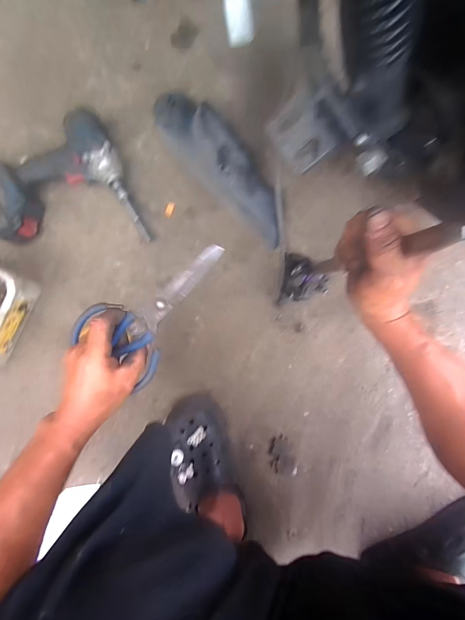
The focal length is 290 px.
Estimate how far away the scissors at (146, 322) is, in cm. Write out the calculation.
Edge pixels: (218, 245), (134, 390)
Physical size across the view ≈ 19.0 cm
Size in the image = √((218 - 134)² + (390 - 245)²) = 168 px
Distance = focal length × physical size / size in the image = 290 × 19.0 / 168 = 32.8 cm
